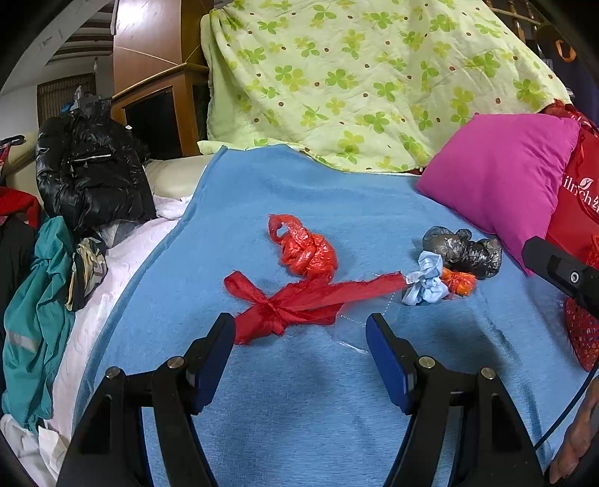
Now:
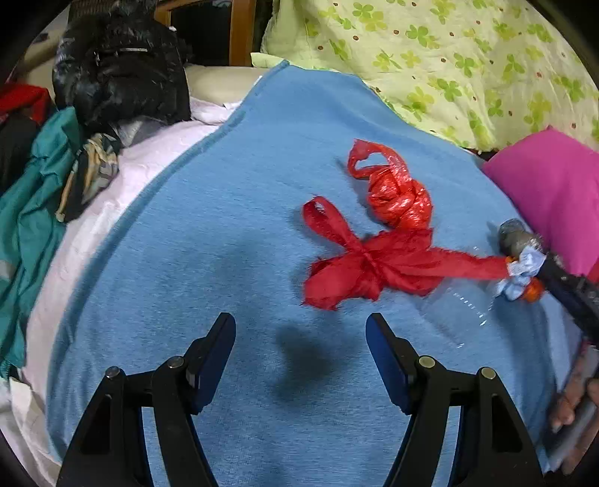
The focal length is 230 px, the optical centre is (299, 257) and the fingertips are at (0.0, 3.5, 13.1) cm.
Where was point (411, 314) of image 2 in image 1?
[321, 339]
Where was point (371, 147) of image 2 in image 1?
[277, 219]
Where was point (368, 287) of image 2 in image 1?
[271, 327]
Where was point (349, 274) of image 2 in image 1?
[253, 319]
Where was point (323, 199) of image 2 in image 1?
[238, 272]
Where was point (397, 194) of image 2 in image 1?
[300, 251]
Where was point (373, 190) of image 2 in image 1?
[284, 253]
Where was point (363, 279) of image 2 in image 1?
[266, 322]
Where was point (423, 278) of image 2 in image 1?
[317, 311]
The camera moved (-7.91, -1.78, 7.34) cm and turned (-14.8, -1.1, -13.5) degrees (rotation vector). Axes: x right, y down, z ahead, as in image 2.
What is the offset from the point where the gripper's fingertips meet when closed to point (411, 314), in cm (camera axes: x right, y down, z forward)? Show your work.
Same point in image 1: (321, 339)
Lens distortion: too large to triangulate
Estimated depth ≈ 16.7 cm
Right of the camera ≈ 9.1 cm
Down from the camera ≈ 4.6 cm
Offset = (right, down, depth) - fingertips = (9.1, 4.6, 16.7) - (0.0, 3.5, 13.1) = (9.1, 1.1, 3.6) cm
Between the fingers? no
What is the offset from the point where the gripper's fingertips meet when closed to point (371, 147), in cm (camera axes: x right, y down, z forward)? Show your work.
Same point in image 1: (277, 219)
Lens distortion: too large to triangulate
Estimated depth ≈ 21.5 cm
Right of the camera ≈ 7.7 cm
Down from the camera ≈ -11.6 cm
Offset = (right, down, depth) - fingertips = (7.7, -11.6, 21.5) - (0.0, 3.5, 13.1) = (7.7, -15.1, 8.4) cm
Between the fingers? no
